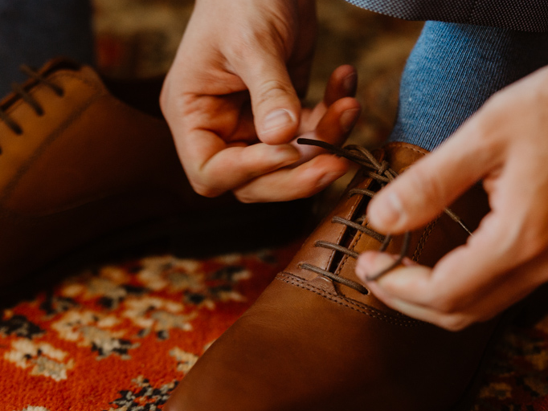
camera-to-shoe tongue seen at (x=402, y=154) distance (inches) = 16.0
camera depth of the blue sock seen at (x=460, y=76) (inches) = 16.8
